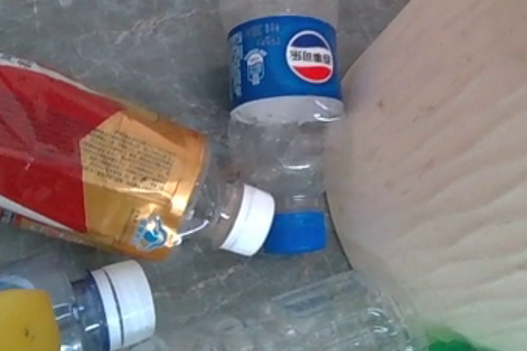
(1) With the camera turning rightward, would whatever is at the centre of the current view leave the shot later or earlier than the red-labelled bottle at (x=58, y=154)?
Solution: later
(2) If the image were mirrored left to right before planning, on which side, left or right, would the red-labelled bottle at (x=58, y=154) appear?
Solution: right
